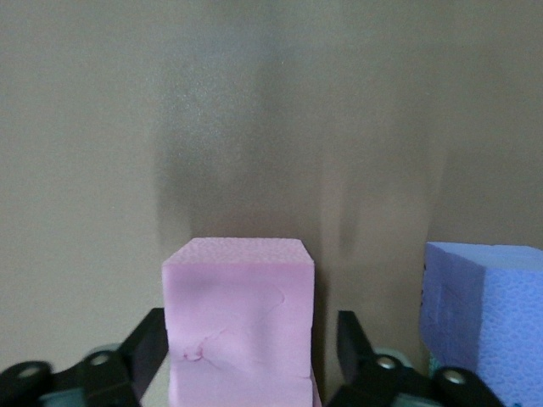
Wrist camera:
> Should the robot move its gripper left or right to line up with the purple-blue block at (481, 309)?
right
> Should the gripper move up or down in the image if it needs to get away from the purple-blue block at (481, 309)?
down
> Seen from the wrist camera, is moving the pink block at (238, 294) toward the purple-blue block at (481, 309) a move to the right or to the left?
right
